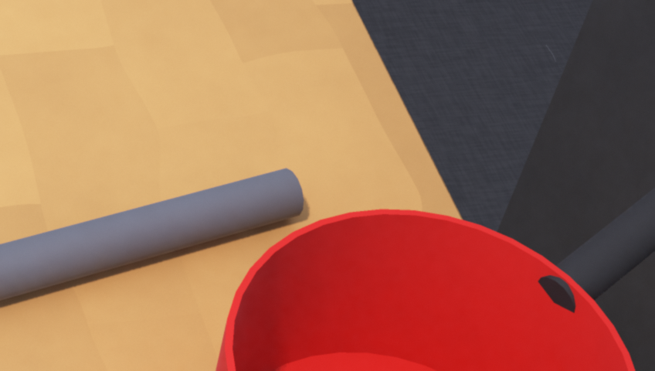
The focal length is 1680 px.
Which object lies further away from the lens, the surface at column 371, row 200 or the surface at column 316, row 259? The surface at column 371, row 200
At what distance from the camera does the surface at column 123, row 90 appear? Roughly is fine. ~88 cm
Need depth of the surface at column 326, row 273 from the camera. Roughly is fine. ~73 cm
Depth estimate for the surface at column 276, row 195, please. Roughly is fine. ~81 cm
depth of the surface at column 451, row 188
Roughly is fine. ~205 cm
